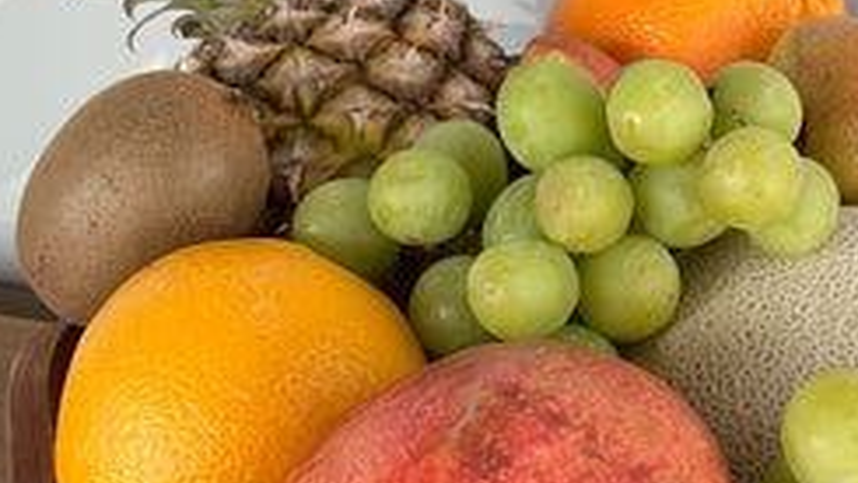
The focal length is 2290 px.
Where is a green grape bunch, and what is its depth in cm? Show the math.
Location: (579, 204)
Endpoints: (320, 253), (817, 162)
Size in the image = sqrt((817 - 320)**2 + (253 - 162)**2) = 505 px
Actual size ~ 13.7 cm
Depth = focal length * actual size / size in the image = 2290 * 13.7 / 505 = 62.1 cm
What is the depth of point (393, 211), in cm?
64.4
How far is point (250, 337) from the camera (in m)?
0.600
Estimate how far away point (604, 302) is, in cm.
61.7
